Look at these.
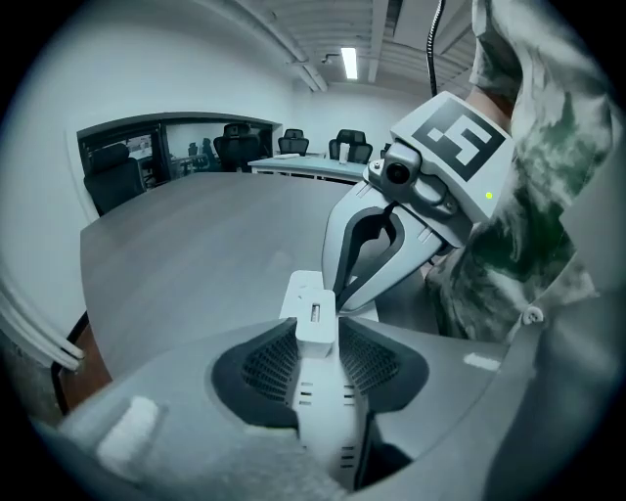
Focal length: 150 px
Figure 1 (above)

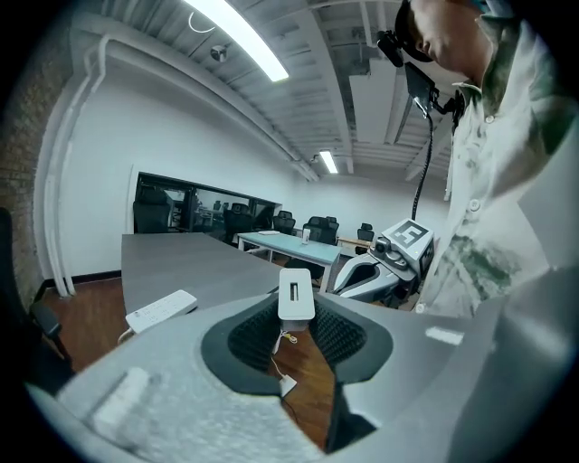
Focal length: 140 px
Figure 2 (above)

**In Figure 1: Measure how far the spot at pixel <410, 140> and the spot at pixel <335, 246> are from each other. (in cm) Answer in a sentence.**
The distance from the spot at pixel <410, 140> to the spot at pixel <335, 246> is 9.9 cm.

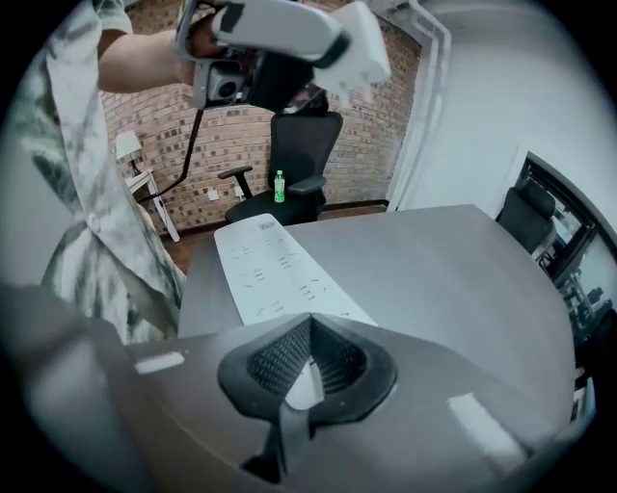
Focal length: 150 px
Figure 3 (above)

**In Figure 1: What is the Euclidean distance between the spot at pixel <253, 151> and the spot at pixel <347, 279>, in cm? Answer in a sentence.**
A straight line from the spot at pixel <253, 151> to the spot at pixel <347, 279> would be 177.1 cm long.

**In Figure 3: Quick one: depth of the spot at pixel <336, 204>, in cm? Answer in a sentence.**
The z-distance from the camera to the spot at pixel <336, 204> is 167.3 cm.

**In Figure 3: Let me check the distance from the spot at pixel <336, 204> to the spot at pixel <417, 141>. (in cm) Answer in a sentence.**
The spot at pixel <336, 204> and the spot at pixel <417, 141> sit about 110.2 cm from each other.

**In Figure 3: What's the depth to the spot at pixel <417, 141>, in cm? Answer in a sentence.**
The estimated depth of the spot at pixel <417, 141> from the camera is 105.7 cm.

